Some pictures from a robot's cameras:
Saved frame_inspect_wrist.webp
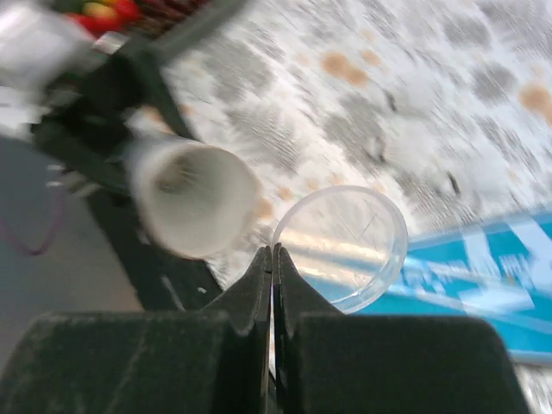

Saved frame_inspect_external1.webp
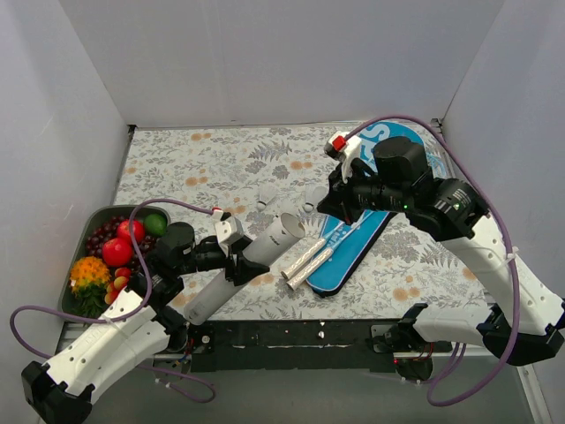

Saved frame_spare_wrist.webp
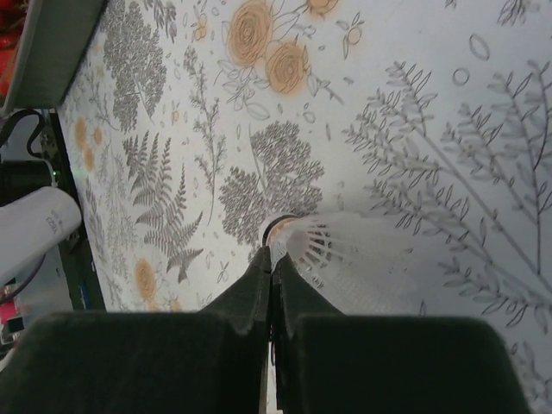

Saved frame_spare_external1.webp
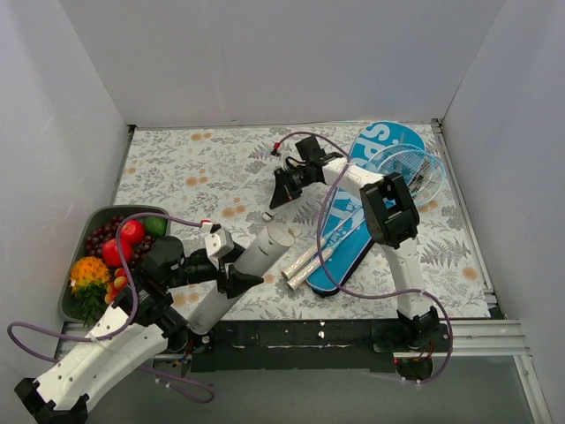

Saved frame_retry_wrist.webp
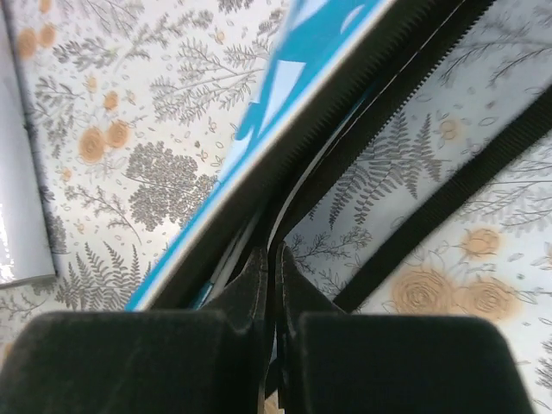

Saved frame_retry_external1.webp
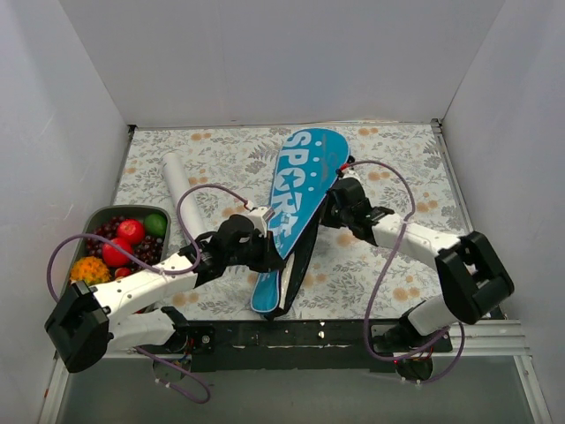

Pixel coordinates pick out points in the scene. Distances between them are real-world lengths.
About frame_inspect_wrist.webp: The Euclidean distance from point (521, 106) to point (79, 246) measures 70.9 cm.
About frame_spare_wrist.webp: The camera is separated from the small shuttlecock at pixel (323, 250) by 18.2 cm.
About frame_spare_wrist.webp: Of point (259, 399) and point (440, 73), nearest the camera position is point (259, 399).
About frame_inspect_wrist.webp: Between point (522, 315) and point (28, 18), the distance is 54.0 cm.
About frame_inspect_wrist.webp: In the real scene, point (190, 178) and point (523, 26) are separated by 57.2 cm, point to point.
